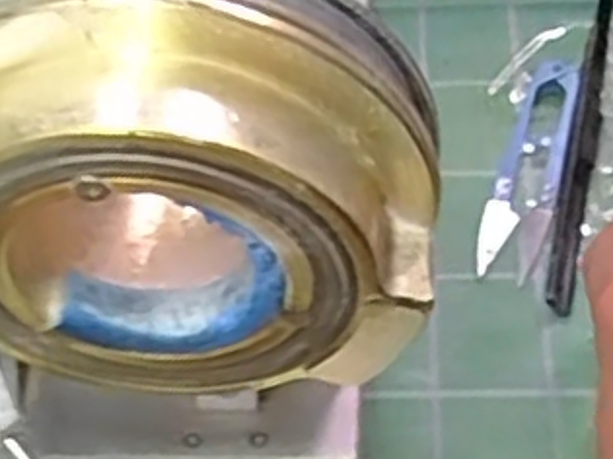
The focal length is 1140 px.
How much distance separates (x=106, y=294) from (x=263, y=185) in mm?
66

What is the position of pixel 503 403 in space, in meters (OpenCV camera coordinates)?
(0.065, 0.058, 0.378)

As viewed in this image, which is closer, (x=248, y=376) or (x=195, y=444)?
(x=248, y=376)

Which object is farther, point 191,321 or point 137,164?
point 191,321

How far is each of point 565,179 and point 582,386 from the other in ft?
0.282

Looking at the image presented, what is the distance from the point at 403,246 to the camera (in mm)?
253

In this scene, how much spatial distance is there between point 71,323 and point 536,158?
23.6cm

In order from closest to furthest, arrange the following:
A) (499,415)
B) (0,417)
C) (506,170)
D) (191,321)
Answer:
(0,417) < (191,321) < (499,415) < (506,170)

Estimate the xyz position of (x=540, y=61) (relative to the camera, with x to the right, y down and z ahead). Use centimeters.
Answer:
(9.6, -6.9, 46.7)

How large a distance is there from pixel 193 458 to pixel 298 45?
0.163m

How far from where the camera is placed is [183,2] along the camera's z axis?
0.208 metres

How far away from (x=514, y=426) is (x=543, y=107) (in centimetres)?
14.1

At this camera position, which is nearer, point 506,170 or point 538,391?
point 538,391

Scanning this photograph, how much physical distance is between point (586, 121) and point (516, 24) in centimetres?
6.8

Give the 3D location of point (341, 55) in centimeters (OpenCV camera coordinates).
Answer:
(0.7, -3.3, 21.8)

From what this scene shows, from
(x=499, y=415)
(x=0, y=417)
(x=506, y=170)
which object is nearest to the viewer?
(x=0, y=417)

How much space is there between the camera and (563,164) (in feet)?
1.419

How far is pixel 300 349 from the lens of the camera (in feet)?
0.861

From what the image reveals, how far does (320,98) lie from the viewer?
224mm

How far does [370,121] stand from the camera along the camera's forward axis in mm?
229

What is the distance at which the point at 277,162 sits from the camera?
8.35 inches

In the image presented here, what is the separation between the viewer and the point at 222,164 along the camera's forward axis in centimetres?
21.0

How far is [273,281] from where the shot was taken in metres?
0.243
